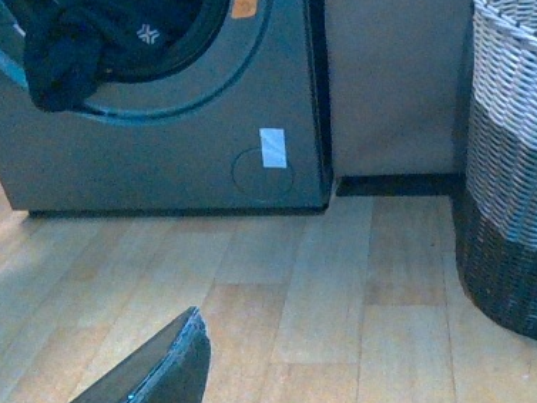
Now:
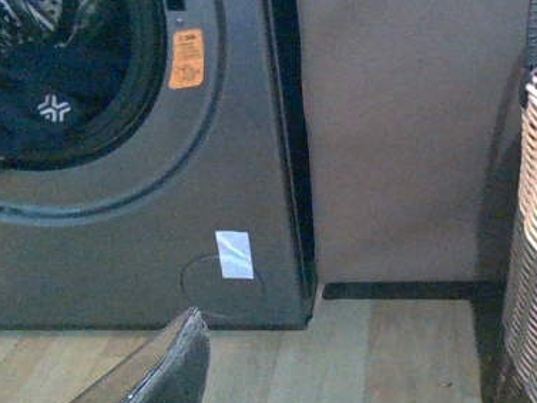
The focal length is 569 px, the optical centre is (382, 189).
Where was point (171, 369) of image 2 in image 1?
on the gripper
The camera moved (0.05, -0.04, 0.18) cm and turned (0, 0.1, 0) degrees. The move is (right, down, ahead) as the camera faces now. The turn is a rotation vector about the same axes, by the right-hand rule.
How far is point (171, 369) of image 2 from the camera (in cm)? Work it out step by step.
In image 1: it moves with the camera, so can't triangulate
Estimated depth ≈ 8.4 cm
